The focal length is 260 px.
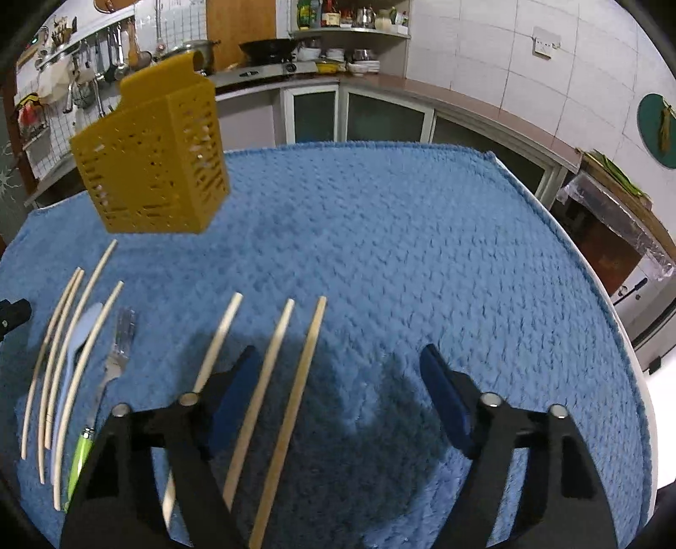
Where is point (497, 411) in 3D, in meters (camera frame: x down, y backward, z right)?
(0.042, -0.062, 0.049)

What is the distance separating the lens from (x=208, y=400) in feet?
0.229

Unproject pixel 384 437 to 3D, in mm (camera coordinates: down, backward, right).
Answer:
(84, -117, 24)

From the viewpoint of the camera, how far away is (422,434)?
117 millimetres

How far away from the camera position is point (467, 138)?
757 millimetres

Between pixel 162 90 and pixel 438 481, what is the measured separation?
378mm

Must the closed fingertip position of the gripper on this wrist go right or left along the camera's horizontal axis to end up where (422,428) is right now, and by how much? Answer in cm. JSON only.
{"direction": "right", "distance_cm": 4.4}

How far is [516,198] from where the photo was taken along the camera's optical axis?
29.0 centimetres

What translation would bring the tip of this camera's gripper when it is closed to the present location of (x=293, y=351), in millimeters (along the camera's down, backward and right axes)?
(7, -18, -28)

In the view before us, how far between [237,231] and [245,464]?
0.182 meters

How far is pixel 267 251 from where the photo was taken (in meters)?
0.200

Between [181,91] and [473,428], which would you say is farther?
[181,91]

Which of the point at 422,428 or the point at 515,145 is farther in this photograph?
the point at 515,145

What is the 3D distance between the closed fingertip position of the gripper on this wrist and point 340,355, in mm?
20

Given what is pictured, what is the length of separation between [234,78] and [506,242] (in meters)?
1.133

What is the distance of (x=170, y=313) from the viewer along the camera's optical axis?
15.7 cm

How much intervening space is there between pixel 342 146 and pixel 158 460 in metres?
0.400

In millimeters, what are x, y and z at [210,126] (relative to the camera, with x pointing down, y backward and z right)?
(-137, -187, -117)

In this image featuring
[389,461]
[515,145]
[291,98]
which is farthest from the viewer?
[291,98]

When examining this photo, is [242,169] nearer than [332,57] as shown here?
Yes

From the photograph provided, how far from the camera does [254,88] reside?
0.811m

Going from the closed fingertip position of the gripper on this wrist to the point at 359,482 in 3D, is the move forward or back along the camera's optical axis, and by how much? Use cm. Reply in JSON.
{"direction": "back", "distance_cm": 2.9}

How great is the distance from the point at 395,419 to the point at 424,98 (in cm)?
102.3

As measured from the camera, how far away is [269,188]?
0.866 ft

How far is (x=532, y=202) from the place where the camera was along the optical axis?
280 millimetres

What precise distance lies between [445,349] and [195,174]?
0.233 m

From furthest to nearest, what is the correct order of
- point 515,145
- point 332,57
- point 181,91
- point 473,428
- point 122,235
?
1. point 332,57
2. point 515,145
3. point 122,235
4. point 181,91
5. point 473,428
